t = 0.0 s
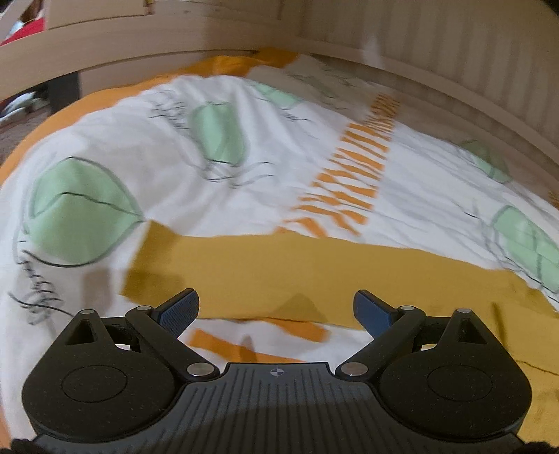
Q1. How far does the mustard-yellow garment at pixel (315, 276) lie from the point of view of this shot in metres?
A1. 0.230

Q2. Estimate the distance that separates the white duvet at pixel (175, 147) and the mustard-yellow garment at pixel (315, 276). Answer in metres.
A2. 0.232

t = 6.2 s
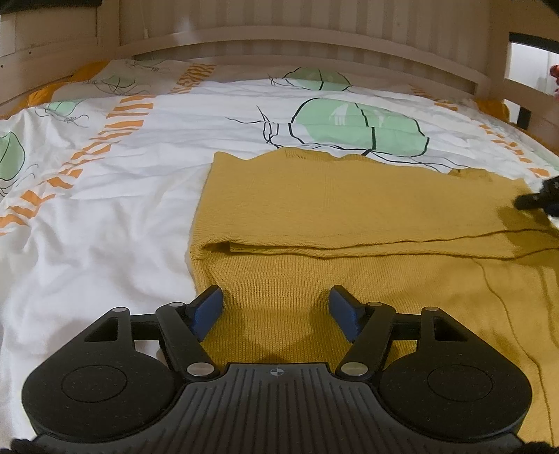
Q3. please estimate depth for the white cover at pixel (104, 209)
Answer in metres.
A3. 0.193

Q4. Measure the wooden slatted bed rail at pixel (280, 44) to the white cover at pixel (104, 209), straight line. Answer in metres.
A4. 1.092

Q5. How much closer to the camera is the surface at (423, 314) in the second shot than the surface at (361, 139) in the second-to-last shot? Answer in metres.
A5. 0.409

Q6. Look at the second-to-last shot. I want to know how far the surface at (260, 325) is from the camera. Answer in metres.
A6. 0.185

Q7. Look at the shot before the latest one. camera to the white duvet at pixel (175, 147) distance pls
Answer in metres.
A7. 0.302

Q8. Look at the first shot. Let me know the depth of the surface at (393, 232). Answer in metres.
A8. 0.316

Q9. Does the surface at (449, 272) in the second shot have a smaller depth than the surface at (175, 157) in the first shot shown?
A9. yep

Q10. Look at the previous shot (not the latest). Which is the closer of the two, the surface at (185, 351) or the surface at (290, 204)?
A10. surface at (185, 351)

